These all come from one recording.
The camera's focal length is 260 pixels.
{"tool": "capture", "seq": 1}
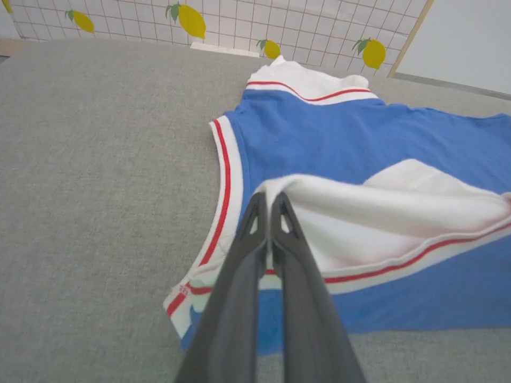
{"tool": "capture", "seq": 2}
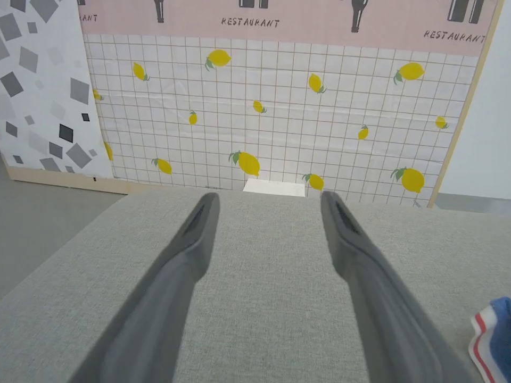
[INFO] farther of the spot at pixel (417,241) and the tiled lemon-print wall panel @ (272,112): the tiled lemon-print wall panel @ (272,112)
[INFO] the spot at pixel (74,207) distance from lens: 1078 millimeters
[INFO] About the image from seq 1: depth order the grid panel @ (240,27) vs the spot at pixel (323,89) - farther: the grid panel @ (240,27)
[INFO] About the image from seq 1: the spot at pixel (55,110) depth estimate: 258 millimeters
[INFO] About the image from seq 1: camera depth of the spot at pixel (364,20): 751 millimeters
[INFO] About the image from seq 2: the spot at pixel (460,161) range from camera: 1026 millimeters
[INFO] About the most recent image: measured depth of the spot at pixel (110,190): 1155 millimeters
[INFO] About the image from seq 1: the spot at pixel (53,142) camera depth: 232 millimeters
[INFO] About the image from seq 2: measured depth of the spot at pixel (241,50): 798 millimeters
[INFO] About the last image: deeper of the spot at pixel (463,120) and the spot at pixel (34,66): the spot at pixel (34,66)
